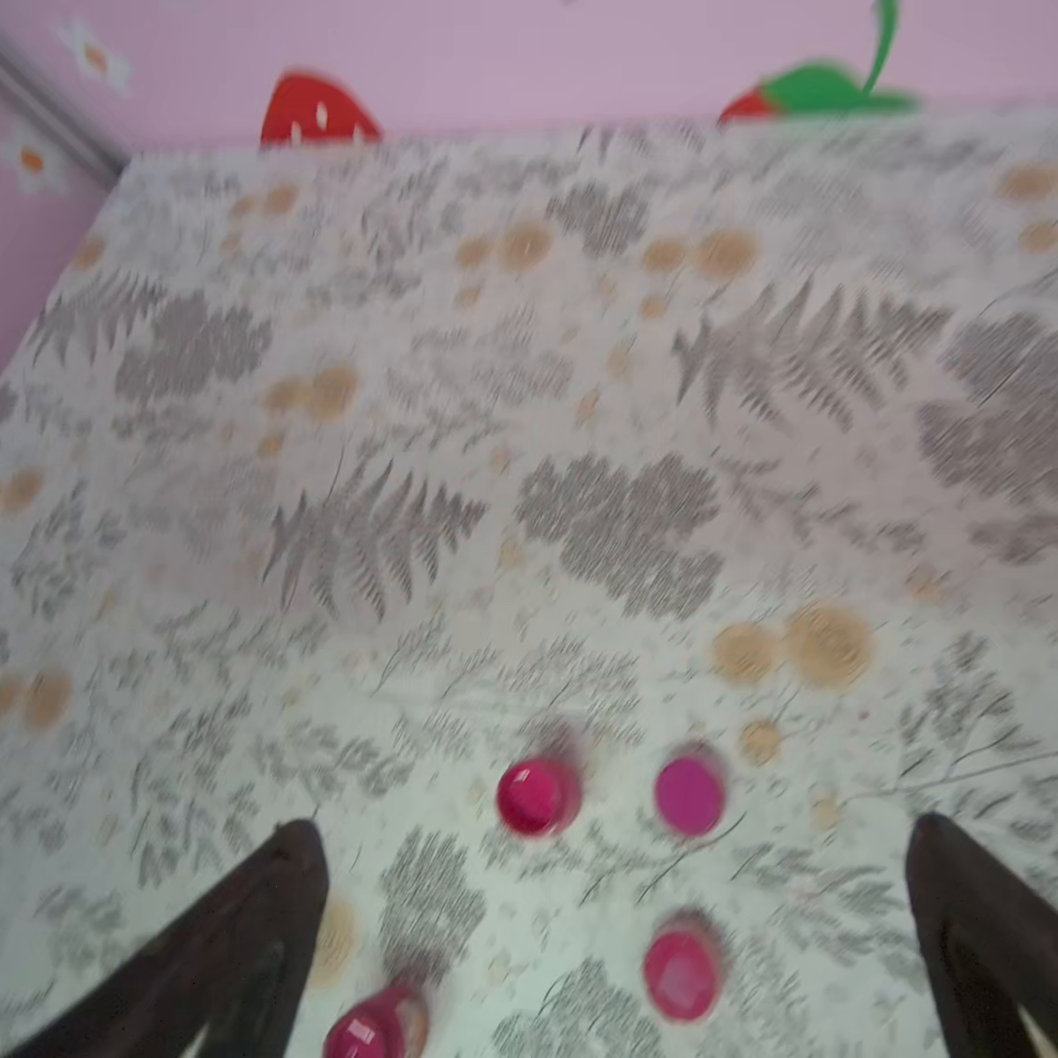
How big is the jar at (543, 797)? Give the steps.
Physical size ~ 4.1 cm
Edge pixels: (496, 797), (581, 797)
Size in pixels = 581 - 496 = 85 px
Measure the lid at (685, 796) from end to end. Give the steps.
Physical size ~ 3.3 cm
Edge pixels: (656, 804), (725, 786)
Size in pixels = sqrt((725 - 656)**2 + (804 - 786)**2) = 71 px
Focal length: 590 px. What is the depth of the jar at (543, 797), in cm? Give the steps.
Distance = focal length * physical size / size in pixels = 590 * 4.1 / 85 = 28.5 cm
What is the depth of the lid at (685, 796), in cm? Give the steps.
Distance = focal length * physical size / size in pixels = 590 * 3.3 / 71 = 27.4 cm
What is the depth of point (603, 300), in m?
0.40
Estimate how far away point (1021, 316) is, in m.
0.33
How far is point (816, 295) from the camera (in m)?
0.36
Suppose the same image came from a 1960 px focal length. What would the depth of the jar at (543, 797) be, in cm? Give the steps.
Distance = focal length * physical size / size in pixels = 1960 * 4.1 / 85 = 94.5 cm
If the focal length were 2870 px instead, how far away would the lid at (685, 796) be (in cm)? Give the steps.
Distance = focal length * physical size / size in pixels = 2870 * 3.3 / 71 = 133.4 cm
